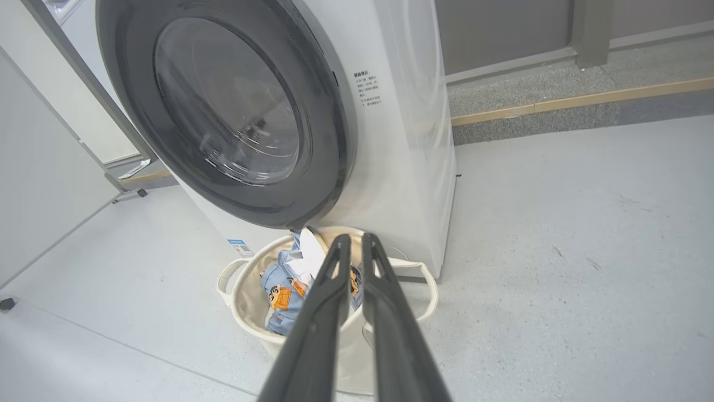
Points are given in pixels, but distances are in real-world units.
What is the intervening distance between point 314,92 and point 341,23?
9.0cm

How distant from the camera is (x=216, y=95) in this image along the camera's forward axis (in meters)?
0.515

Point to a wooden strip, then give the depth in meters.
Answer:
(562, 103), 0.873 meters

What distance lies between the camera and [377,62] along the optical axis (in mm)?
360

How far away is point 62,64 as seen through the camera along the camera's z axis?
1457 mm

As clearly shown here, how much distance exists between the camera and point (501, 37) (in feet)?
3.503

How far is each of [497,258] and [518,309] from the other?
0.133 metres

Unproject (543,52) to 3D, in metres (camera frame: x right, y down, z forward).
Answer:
(0.723, -0.578, 1.061)

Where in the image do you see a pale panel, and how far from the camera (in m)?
(46, 168), 1.541 m

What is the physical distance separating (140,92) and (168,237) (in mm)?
973

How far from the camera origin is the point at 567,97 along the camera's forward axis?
865 mm

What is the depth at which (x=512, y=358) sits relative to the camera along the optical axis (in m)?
0.466

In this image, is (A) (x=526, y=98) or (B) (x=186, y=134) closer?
(B) (x=186, y=134)

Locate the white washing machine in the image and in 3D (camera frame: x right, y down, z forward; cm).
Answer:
(404, 139), at (7.0, -9.3, 41.9)

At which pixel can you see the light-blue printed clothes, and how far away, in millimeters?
[278,292], 498 millimeters

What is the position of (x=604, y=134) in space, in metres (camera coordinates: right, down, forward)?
(0.780, -0.210, 0.853)

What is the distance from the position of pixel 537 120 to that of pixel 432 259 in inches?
27.44

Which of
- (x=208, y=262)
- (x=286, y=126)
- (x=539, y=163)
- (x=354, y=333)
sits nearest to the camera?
(x=354, y=333)

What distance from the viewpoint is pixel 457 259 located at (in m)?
0.666

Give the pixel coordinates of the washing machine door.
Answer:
(329, 139)

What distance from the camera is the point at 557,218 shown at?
2.186 feet

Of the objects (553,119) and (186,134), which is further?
(553,119)
